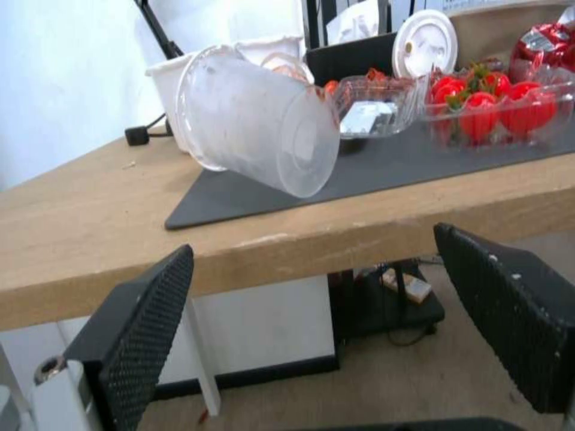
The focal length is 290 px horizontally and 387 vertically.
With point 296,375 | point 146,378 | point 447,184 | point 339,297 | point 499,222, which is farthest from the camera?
point 339,297

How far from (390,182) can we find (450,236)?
9.6 cm

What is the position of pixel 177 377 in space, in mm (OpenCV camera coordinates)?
(-405, 423, 1050)

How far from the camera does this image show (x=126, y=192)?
0.32m

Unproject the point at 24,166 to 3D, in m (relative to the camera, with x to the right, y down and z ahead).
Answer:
(-0.740, -0.115, 0.800)

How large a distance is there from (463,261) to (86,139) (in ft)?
3.09

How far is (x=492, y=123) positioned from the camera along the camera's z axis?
20.2cm

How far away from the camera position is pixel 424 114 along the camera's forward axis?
8.39 inches

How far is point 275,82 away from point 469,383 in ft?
3.46

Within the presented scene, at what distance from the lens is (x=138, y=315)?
79mm

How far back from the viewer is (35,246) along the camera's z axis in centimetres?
23.6

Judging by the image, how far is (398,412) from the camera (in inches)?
35.57

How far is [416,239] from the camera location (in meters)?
0.17

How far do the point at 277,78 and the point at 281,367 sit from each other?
3.168 ft

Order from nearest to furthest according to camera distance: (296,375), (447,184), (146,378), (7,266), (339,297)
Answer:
(146,378)
(447,184)
(7,266)
(296,375)
(339,297)

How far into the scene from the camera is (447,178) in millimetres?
192

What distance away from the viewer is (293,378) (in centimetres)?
105.8

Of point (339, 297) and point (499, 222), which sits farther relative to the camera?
point (339, 297)

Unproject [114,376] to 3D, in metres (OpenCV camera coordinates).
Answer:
(-0.041, 0.027, 0.068)

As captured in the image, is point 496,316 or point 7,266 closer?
point 496,316

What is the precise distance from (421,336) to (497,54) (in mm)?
903

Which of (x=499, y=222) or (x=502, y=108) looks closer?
(x=499, y=222)

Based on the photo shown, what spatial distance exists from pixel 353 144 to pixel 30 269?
0.27 metres
